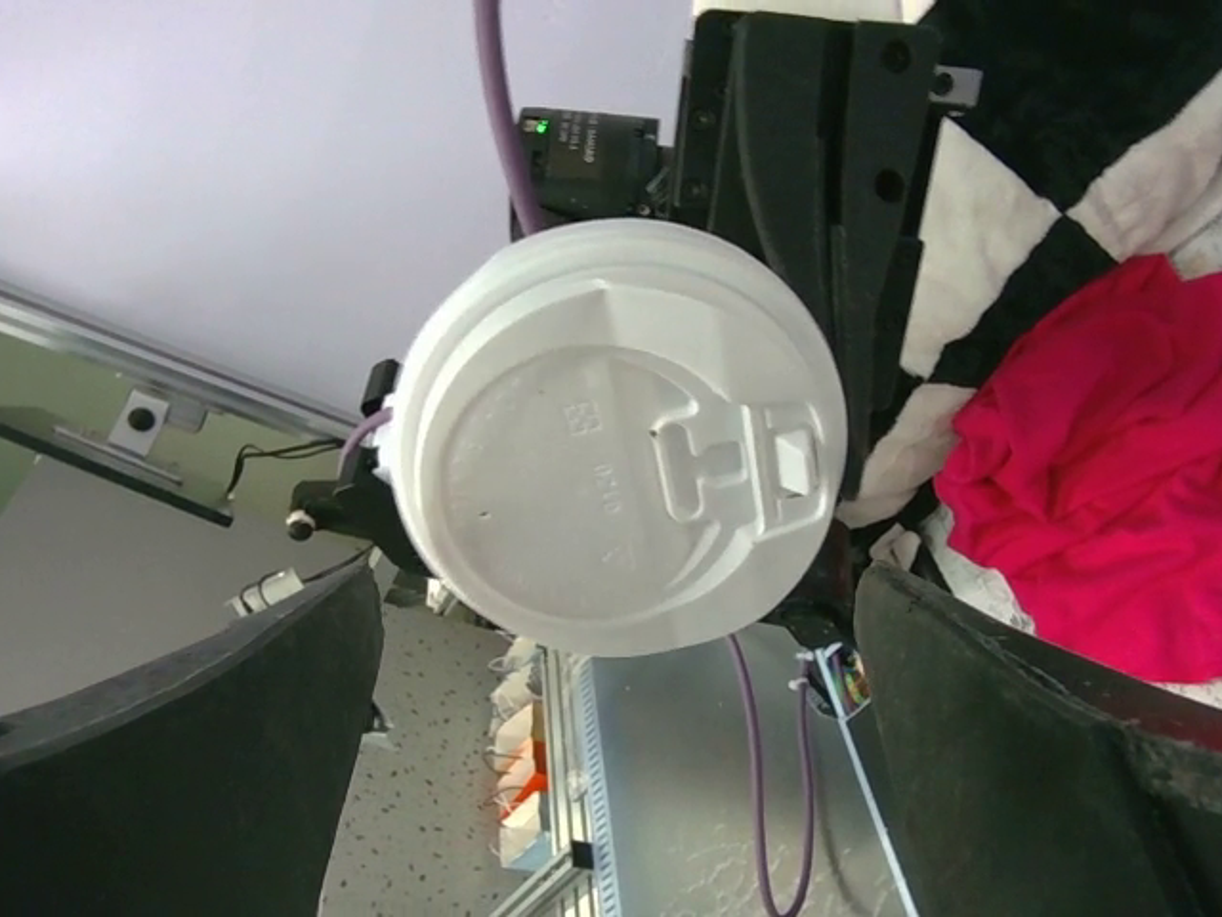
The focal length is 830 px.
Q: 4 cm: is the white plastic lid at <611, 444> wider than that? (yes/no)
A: yes
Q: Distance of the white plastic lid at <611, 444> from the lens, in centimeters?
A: 14.2
